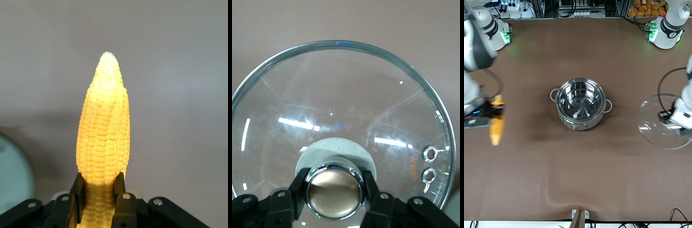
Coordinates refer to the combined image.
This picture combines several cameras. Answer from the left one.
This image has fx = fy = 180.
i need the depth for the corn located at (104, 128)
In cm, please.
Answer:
13.9 centimetres
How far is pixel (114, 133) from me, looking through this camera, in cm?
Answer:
14.0 centimetres
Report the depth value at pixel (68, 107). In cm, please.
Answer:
39.6 centimetres
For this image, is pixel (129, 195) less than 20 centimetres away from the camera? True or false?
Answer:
true
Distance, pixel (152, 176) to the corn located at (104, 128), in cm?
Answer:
30.1 centimetres
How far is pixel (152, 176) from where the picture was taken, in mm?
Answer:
398 millimetres
